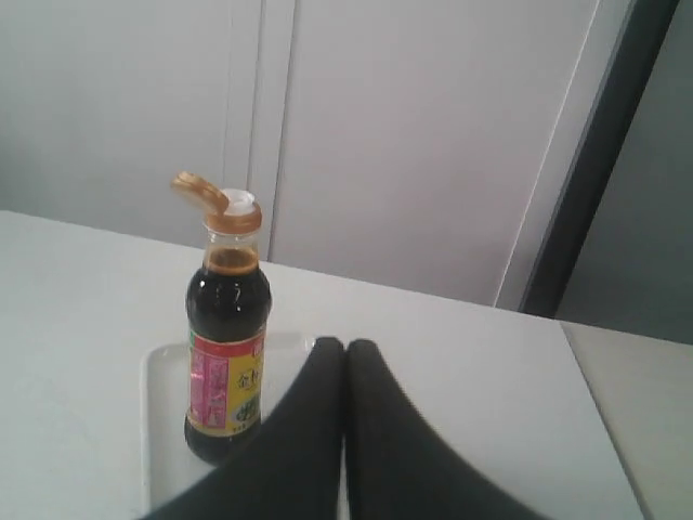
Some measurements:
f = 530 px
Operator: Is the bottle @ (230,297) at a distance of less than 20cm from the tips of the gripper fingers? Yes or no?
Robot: no
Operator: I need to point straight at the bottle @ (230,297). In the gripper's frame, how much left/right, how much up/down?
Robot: 8.1cm to the left, 10.6cm down
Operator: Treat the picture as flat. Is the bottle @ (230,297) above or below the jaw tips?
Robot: above
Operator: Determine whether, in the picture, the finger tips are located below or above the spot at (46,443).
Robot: above
